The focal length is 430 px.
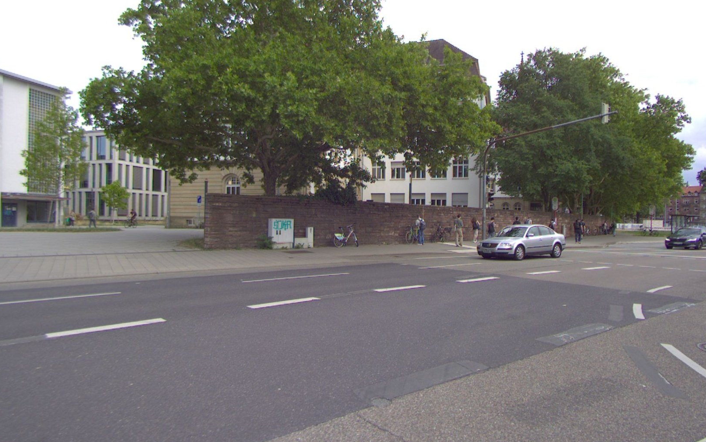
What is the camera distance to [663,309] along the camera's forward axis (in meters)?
6.82

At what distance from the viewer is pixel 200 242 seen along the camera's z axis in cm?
1841

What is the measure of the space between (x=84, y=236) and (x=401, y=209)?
16495 mm

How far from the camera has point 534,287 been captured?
29.5 ft

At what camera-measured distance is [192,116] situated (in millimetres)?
21602

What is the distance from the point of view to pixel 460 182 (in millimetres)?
46573

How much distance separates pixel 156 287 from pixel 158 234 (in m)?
14.8

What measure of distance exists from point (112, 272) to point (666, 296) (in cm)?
1236

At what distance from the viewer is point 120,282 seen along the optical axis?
9207 mm

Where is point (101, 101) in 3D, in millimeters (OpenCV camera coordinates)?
(-10275, -4674, 17117)

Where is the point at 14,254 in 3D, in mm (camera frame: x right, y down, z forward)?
(-10525, 1003, 13041)

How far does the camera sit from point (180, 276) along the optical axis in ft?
34.3

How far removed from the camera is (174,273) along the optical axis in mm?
10719

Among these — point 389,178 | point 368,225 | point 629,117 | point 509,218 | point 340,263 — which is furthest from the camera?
point 389,178

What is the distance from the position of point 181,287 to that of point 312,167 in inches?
648

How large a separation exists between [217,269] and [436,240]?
629 inches

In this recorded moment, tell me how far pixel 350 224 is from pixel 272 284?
1318 centimetres

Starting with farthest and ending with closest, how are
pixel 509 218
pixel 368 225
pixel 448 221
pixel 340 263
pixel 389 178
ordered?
pixel 389 178
pixel 509 218
pixel 448 221
pixel 368 225
pixel 340 263

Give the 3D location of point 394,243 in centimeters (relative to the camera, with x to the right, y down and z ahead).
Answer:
(209, 111, 2148)

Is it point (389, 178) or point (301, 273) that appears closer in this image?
point (301, 273)

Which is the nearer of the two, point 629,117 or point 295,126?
point 295,126

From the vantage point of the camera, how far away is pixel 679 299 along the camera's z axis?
24.6ft

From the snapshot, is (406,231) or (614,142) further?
(614,142)
